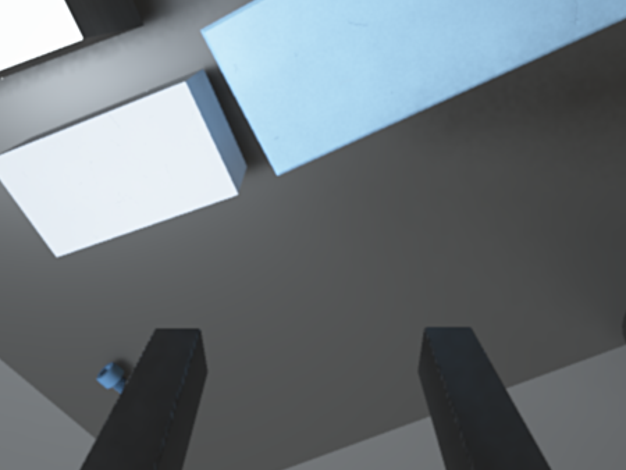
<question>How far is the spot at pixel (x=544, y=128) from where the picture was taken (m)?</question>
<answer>Along the camera's viewing axis, the spot at pixel (x=544, y=128) is 0.195 metres out.</answer>
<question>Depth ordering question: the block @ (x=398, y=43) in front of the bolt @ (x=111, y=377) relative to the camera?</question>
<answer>yep</answer>
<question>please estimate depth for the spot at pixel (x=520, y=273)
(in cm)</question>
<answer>The camera sees the spot at pixel (x=520, y=273) at a depth of 23.0 centimetres.</answer>
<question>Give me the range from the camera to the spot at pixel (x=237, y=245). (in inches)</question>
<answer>The camera sees the spot at pixel (x=237, y=245) at a depth of 8.6 inches.</answer>
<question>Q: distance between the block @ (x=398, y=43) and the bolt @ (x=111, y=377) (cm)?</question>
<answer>The segment joining the block @ (x=398, y=43) and the bolt @ (x=111, y=377) has a length of 22.2 centimetres.</answer>
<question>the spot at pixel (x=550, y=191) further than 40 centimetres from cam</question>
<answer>nope</answer>
